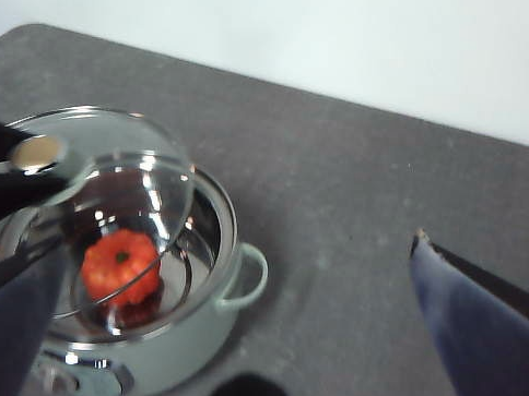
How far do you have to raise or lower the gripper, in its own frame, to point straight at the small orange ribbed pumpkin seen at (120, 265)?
In the end effector's frame, the vertical correction needed to align with the small orange ribbed pumpkin seen at (120, 265) is 8.3 inches down.
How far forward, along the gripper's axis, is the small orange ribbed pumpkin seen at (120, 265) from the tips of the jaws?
The forward offset of the small orange ribbed pumpkin seen at (120, 265) from the gripper's fingertips along the gripper's pointing direction is 12.0 inches.
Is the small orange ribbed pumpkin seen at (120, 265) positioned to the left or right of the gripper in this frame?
Relative to the gripper, the small orange ribbed pumpkin seen at (120, 265) is on the left.
